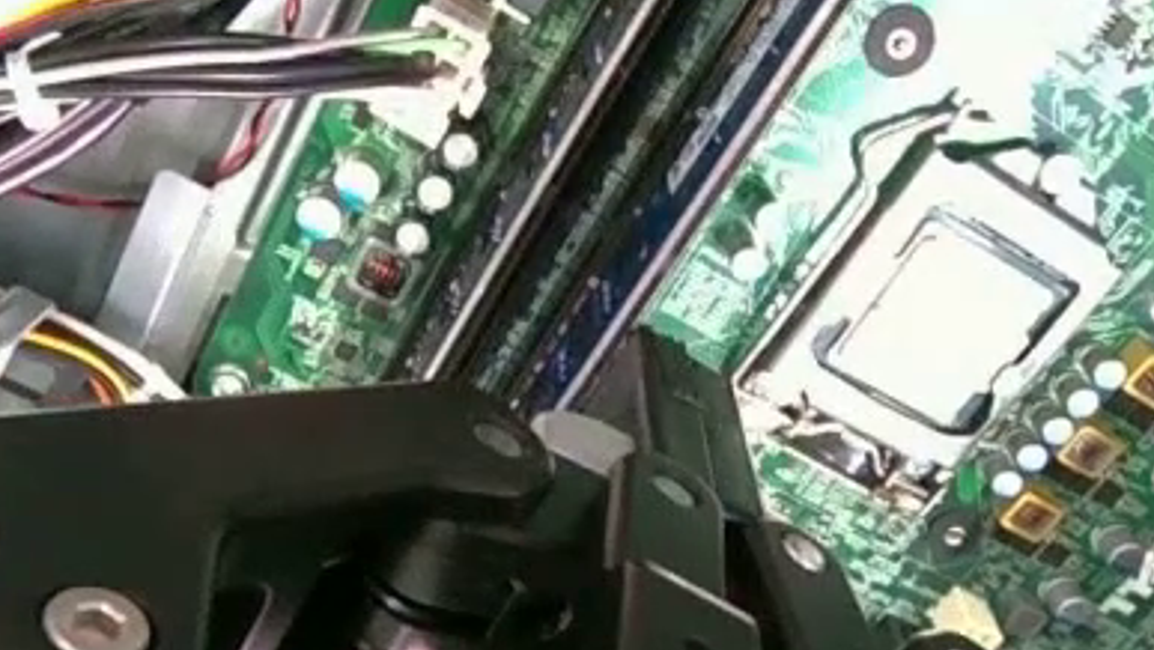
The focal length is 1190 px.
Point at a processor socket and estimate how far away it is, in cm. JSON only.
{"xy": [931, 311], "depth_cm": 22.2}
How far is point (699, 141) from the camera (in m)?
0.195
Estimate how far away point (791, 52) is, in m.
0.186
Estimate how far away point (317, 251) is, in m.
0.219
